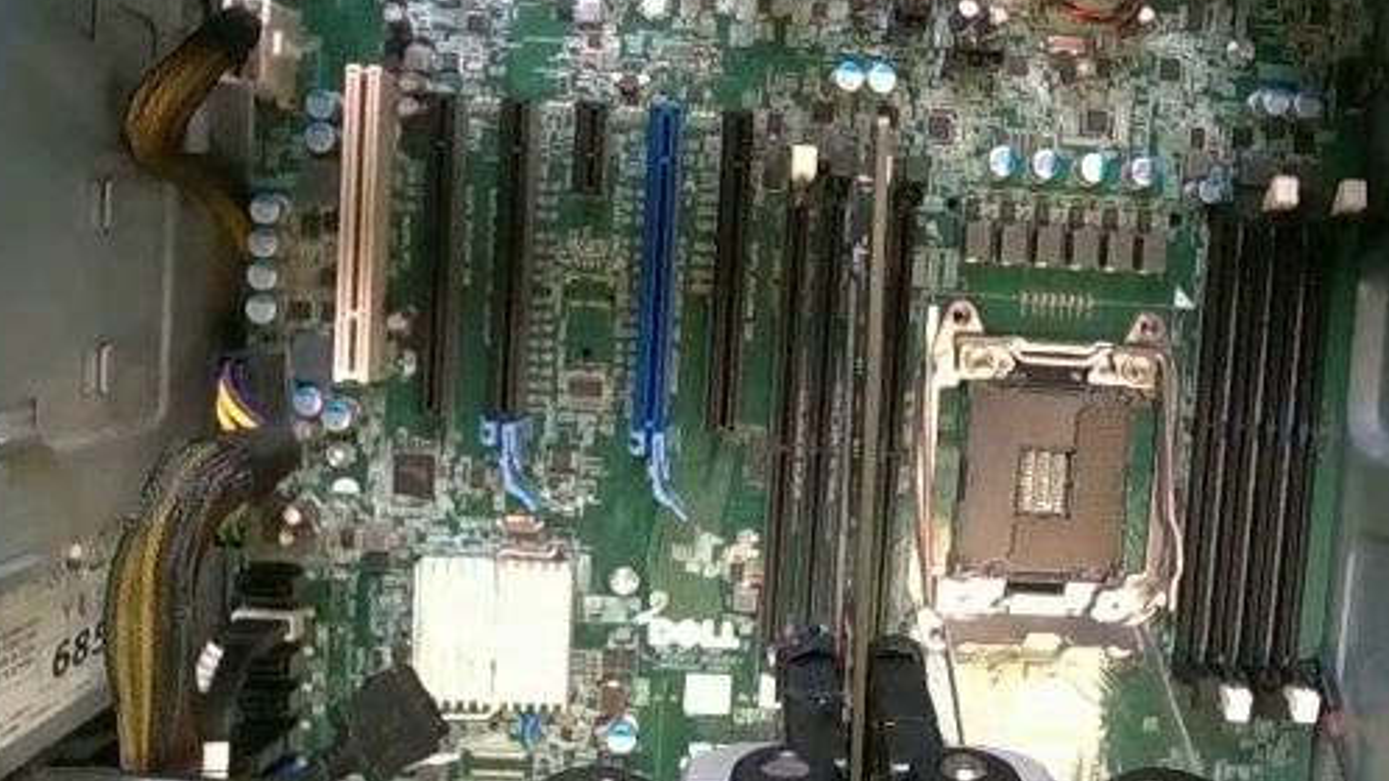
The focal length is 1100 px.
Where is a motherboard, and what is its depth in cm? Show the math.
Location: (704, 313)
Edge pixels: (291, 413), (1342, 384)
Span in the image = sqrt((1342 - 291)^2 + (413 - 384)^2) = 1051 px
Actual span ≈ 30.4 cm
Distance = focal length * actual span / span in the image = 1100 * 30.4 / 1051 = 31.8 cm
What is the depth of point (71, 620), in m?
0.246
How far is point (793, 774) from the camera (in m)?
0.112
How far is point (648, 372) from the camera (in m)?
0.308
